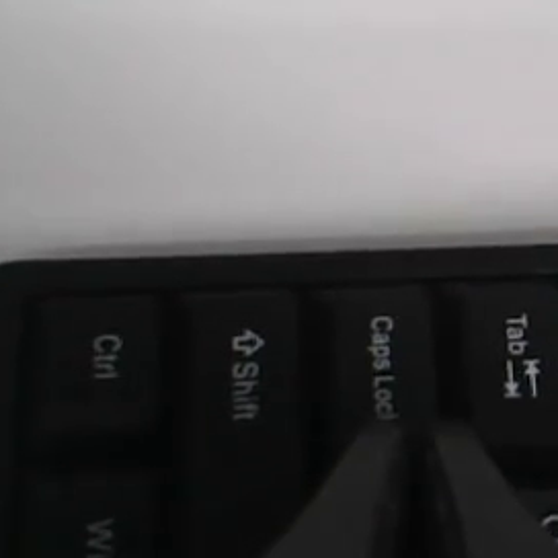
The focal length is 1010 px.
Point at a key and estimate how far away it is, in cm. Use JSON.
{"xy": [99, 343], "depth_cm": 13.8}
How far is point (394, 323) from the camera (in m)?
0.142
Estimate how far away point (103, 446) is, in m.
0.134
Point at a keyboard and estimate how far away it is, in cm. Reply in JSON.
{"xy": [126, 421], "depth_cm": 13.4}
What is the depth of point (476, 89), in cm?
18.0
